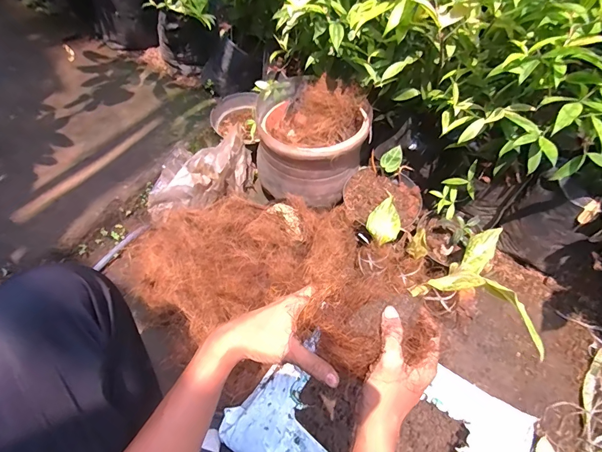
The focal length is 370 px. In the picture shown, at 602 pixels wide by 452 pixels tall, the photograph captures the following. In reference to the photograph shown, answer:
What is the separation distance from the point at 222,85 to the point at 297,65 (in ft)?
0.893

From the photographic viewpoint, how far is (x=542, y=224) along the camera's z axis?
789 millimetres

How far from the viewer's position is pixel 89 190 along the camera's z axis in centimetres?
90.8

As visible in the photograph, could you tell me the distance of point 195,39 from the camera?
1.066 metres

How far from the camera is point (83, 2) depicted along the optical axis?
122.3 cm

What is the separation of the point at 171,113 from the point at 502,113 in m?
0.830

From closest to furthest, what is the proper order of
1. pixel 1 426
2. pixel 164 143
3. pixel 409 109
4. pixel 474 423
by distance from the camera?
pixel 1 426
pixel 474 423
pixel 409 109
pixel 164 143

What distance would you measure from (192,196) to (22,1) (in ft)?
3.529

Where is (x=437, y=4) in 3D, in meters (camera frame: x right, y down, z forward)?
(0.240, -0.388, 0.654)

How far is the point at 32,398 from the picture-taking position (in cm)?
34.1

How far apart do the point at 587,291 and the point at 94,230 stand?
3.723ft

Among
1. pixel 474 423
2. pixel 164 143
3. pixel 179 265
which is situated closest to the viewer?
pixel 474 423

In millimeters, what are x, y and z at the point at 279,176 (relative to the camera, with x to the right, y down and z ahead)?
(-48, -108, 819)

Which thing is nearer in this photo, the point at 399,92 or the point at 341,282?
the point at 341,282

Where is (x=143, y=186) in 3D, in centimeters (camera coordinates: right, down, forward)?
(-39.8, -10.0, 94.2)

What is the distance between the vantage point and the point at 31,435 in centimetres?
33.5

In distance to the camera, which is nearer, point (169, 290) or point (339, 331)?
point (339, 331)

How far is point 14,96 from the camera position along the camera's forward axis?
1.049 meters

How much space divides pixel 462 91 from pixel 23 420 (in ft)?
2.596

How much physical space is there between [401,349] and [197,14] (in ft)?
3.099

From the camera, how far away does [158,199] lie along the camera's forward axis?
872mm

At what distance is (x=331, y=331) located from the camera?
0.384m

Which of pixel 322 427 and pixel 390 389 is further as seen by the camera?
pixel 322 427
